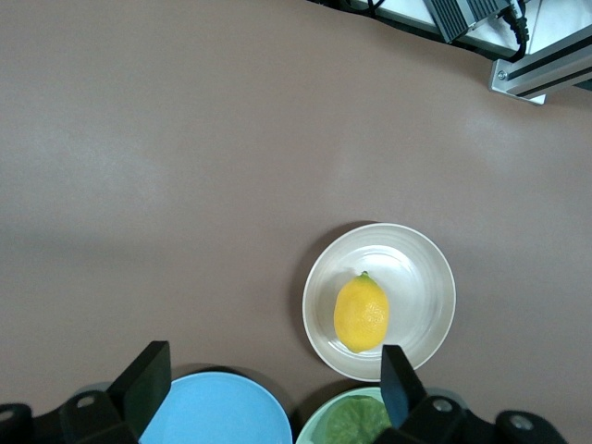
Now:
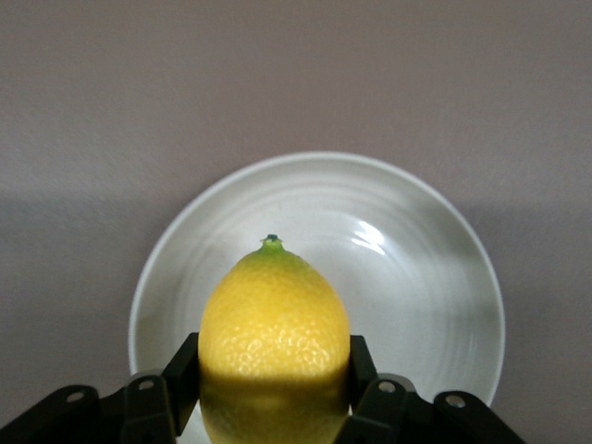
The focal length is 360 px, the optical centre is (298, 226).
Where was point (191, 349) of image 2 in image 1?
on the gripper
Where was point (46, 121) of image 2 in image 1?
[269, 187]
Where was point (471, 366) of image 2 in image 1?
[437, 322]
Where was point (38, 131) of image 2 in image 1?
[265, 191]
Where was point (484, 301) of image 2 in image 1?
[447, 294]
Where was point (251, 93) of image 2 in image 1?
[361, 188]
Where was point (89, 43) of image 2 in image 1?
[294, 155]
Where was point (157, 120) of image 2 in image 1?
[318, 194]
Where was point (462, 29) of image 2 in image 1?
[455, 173]
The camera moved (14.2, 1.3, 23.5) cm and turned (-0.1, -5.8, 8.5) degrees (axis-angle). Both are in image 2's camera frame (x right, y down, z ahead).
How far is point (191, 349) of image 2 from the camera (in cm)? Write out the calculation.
Same point in image 1: it moves with the camera, so can't triangulate
Estimated depth: about 14.2 cm
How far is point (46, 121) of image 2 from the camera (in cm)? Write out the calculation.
Same point in image 1: (269, 187)
Lens distortion: small
With the camera's turn undone = (269, 187) rotated by (0.1, 5.8, -8.5) degrees = (300, 189)
Shift in x = 300 - 46 = 254 px
Pixels from centre = 300 - 298 = 2 px
Depth = (focal length * move right - pixels from centre * move ahead) / shift = (360 * 14.2 - 2 * 23.5) / 254 = (5112 - 47) / 254 = 5065 / 254 = 19.9 cm
